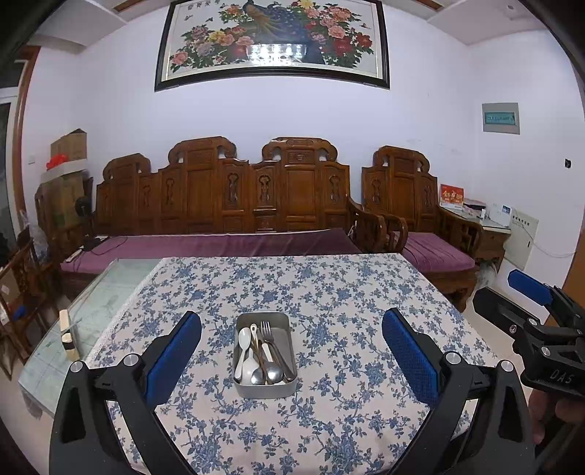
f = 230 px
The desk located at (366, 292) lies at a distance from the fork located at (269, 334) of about 35.0 cm.
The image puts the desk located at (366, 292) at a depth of 69.5 cm.
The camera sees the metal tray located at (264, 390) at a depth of 34.5 cm.
